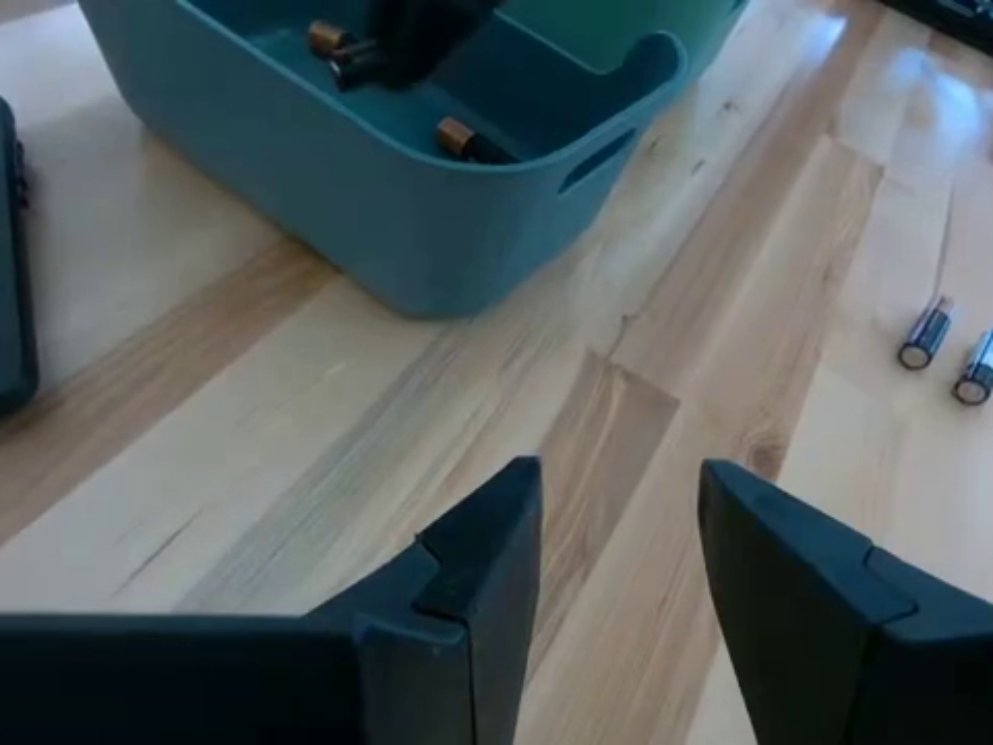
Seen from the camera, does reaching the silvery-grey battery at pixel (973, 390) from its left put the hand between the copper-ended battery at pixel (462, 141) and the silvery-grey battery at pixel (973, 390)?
yes
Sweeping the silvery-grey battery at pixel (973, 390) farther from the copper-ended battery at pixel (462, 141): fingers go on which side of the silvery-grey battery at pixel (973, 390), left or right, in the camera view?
left
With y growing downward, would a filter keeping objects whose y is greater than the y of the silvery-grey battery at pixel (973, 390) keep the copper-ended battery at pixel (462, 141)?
no
